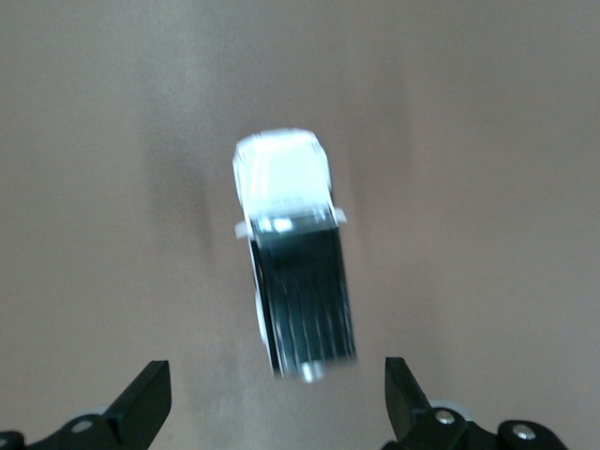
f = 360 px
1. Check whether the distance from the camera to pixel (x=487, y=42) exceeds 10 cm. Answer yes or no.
yes
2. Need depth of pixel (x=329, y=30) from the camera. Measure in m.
Approximately 0.212 m.
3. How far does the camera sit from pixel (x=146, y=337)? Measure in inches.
Depth: 8.4 in.
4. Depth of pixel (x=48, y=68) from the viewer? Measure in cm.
Close to 19.7 cm.
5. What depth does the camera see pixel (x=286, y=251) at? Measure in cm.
15.8 cm, roughly.
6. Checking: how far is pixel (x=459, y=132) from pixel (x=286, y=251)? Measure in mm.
About 144 mm apart.
